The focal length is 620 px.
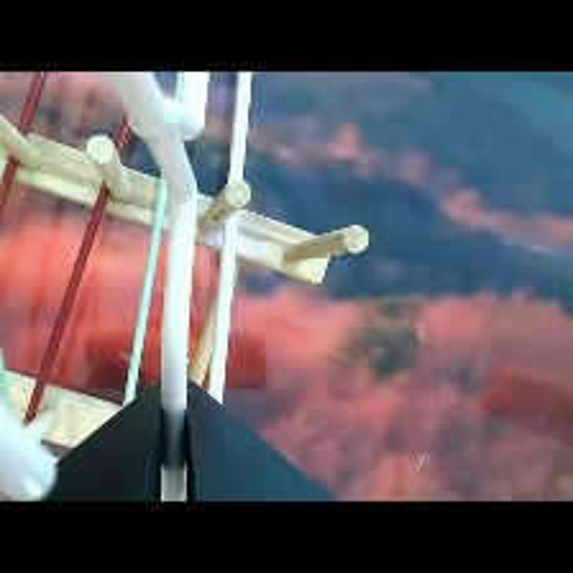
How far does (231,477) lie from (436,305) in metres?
0.20

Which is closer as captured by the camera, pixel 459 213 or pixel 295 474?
pixel 295 474

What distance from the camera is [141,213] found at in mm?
272

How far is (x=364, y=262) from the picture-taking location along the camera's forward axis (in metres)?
0.28

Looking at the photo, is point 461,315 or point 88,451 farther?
point 461,315

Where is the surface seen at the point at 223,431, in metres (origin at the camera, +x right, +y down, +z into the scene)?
(-0.009, 0.028, 0.128)

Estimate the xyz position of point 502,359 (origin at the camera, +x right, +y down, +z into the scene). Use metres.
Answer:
(0.108, 0.029, 0.283)

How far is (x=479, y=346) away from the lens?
0.28 meters

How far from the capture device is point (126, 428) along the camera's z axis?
0.13 metres

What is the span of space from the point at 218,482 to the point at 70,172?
0.20 meters

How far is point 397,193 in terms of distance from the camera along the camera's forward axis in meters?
0.28

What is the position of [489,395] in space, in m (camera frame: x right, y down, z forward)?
(0.103, 0.046, 0.284)

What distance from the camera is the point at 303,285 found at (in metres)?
0.28

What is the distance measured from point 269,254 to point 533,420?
14.4 cm

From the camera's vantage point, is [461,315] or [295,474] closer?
[295,474]

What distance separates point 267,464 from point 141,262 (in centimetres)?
17.8

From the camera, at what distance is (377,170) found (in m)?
0.28

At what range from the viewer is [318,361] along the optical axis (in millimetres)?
285

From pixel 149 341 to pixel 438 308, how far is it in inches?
5.21

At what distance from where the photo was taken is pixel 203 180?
0.924 ft

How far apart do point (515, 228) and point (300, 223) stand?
98 mm
